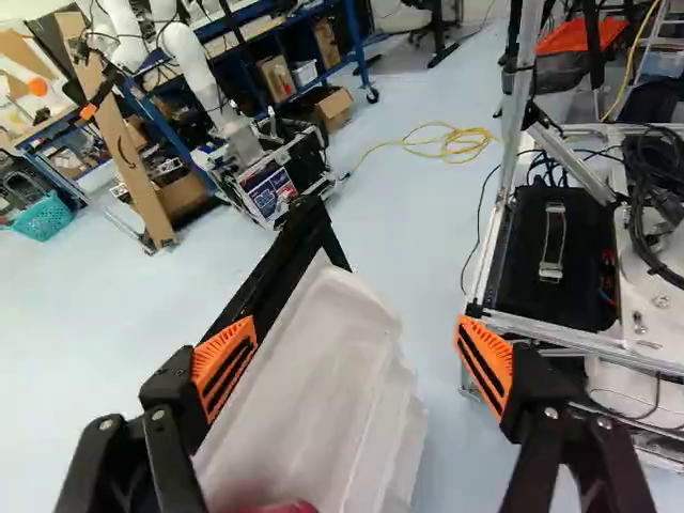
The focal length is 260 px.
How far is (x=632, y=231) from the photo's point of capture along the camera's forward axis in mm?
359

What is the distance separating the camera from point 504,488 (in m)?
0.639

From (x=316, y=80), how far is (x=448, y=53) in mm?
1696

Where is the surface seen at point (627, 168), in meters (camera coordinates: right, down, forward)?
(0.532, -0.189, 0.478)

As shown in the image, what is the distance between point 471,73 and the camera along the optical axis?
90.75 inches

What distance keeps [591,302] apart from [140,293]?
2.164 m

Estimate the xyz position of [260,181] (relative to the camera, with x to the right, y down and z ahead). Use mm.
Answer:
(-474, -438, 1314)

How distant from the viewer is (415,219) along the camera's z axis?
1.362 meters

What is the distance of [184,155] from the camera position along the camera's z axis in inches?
69.00

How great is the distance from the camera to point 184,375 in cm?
12.0

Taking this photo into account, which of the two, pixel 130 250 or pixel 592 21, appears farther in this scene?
pixel 130 250

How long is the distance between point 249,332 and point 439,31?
377.4cm

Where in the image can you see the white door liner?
(321, 373)

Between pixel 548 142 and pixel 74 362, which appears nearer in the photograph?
pixel 548 142

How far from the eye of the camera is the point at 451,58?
2668 mm

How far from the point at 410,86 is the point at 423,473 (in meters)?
2.981

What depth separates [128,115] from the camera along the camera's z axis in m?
1.952

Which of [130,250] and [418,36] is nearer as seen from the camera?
[130,250]
